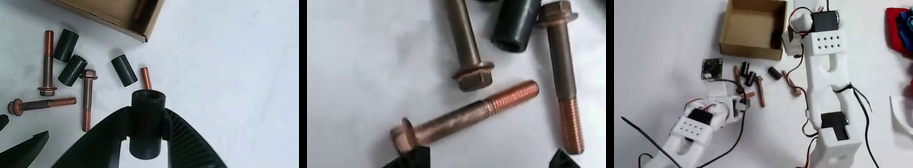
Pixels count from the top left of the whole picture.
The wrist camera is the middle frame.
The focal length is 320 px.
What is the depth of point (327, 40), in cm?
14.7
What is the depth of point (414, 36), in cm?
15.4
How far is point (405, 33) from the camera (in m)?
0.153
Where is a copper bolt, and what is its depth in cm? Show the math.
Pixel: (463, 114)
Edge pixels: (393, 141), (538, 89)
Span in the image = √((538 - 393)² + (141 - 89)²) = 154 px
Actual span ≈ 7.4 cm
Depth = focal length · actual span / span in the image = 320 · 7.4 / 154 = 15.4 cm
